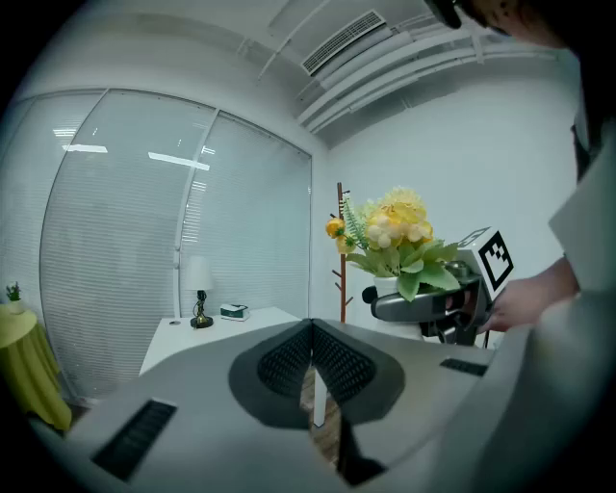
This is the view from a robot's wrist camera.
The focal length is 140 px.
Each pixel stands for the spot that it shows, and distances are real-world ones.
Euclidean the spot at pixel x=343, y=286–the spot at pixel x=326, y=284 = 506 mm.
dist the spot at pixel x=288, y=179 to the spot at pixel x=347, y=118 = 1208 mm.
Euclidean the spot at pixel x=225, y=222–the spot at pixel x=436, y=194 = 1452 mm.
